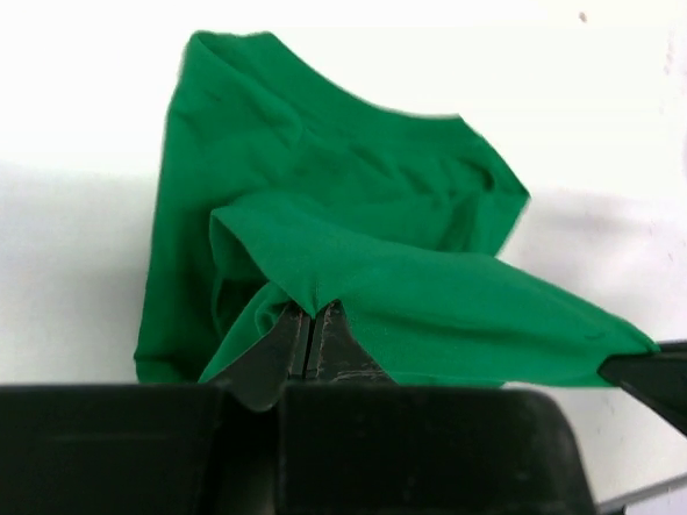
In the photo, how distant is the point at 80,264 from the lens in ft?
0.771

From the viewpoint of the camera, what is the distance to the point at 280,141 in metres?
0.257

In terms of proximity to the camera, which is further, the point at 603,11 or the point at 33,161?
the point at 603,11

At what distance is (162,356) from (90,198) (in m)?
0.094

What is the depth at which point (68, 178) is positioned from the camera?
222mm

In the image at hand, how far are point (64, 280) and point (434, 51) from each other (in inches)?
10.03

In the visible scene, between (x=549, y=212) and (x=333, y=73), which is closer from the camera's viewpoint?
(x=333, y=73)

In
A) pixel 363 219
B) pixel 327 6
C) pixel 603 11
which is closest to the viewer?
pixel 327 6

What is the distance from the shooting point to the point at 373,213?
11.70 inches

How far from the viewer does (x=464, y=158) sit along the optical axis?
31.7 cm

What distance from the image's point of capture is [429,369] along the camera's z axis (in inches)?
7.40

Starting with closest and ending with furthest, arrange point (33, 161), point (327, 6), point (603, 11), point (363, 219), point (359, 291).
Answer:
point (359, 291) < point (33, 161) < point (327, 6) < point (363, 219) < point (603, 11)

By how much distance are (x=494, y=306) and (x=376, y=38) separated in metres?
0.173

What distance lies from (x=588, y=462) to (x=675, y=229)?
262 millimetres

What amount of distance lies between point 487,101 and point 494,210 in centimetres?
7.7

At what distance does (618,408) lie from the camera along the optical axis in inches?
19.51

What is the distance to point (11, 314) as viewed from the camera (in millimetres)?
227

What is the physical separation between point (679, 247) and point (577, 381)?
318 millimetres

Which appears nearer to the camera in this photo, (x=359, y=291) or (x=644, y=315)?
(x=359, y=291)

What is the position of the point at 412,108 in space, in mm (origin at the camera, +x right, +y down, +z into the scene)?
(44, -96, 294)

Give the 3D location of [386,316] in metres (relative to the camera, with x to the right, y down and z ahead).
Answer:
(0.016, 0.022, 0.169)

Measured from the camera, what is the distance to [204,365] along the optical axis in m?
0.265

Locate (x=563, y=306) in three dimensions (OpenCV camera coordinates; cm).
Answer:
(10.9, 2.4, 22.6)
